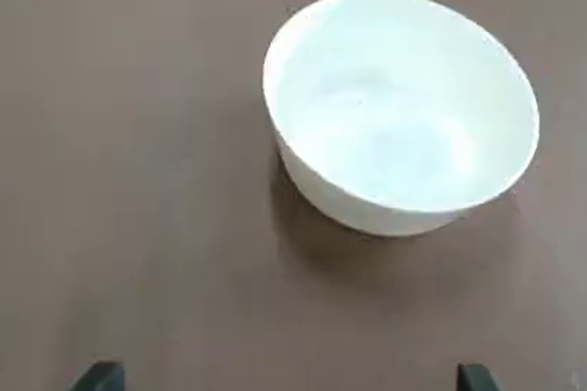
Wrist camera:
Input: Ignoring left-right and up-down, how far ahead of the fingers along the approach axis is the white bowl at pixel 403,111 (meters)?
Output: ~0.147 meters
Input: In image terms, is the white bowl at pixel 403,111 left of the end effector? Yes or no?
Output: no
